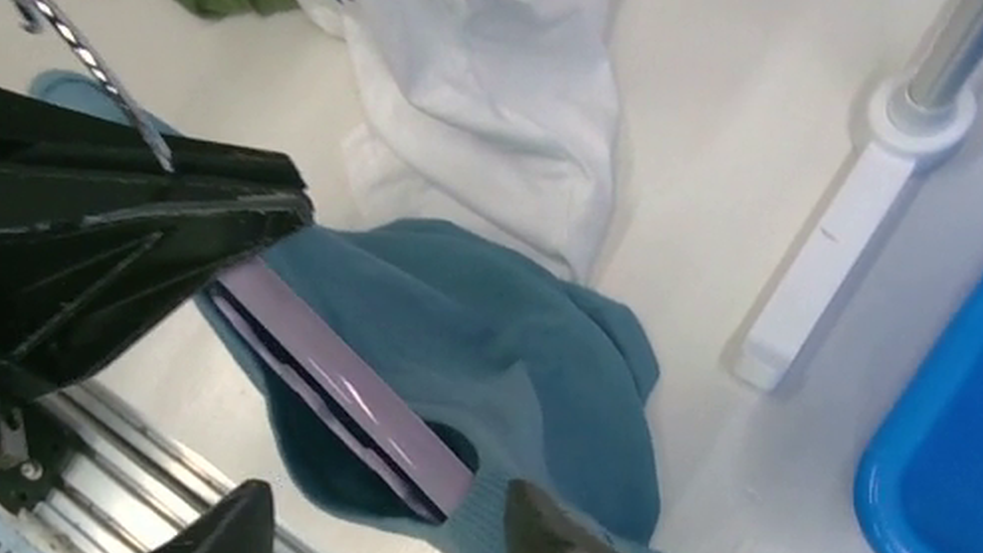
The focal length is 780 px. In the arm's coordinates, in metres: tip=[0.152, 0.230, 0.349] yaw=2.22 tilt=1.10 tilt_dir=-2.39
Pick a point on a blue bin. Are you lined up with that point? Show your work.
Blue bin: pixel (950, 486)
Going straight down, the gripper lands at: (428, 503)
Gap right in the picture: about 0.245 m
Gap up in the picture: about 0.025 m
Picture right, in the arm's axes = (cos(yaw), sin(yaw)) = (cos(2.22), sin(2.22)) = (-0.605, 0.797)
Picture up, in the arm's axes = (-sin(yaw), cos(yaw)) = (-0.797, -0.605)
Move = gap right * picture right + gap up * picture up = 0.245 * (-0.605, 0.797) + 0.025 * (-0.797, -0.605) = (-0.168, 0.180) m
New position = tip + move = (0.152, 0.230) + (-0.168, 0.180) = (-0.016, 0.410) m
Length of the move = sqrt((-0.168)^2 + 0.180^2) = 0.246 m
Lined up (within 0.02 m)? 0.246 >= 0.02, so no
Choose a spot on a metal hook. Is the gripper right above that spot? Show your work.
Metal hook: pixel (154, 138)
Going straight down, the gripper lands at: (428, 503)
Gap right in the picture: about -0.055 m
Gap up in the picture: about 0.081 m
Picture right, in the arm's axes = (cos(yaw), sin(yaw)) = (cos(2.22), sin(2.22)) = (-0.605, 0.797)
Picture up, in the arm's axes = (-sin(yaw), cos(yaw)) = (-0.797, -0.605)
Move = gap right * picture right + gap up * picture up = -0.055 * (-0.605, 0.797) + 0.081 * (-0.797, -0.605) = (-0.031, -0.093) m
New position = tip + move = (0.152, 0.230) + (-0.031, -0.093) = (0.121, 0.137) m
Length of the move = sqrt((-0.031)^2 + (-0.093)^2) = 0.098 m
Lined up (within 0.02 m)? 0.098 >= 0.02, so no
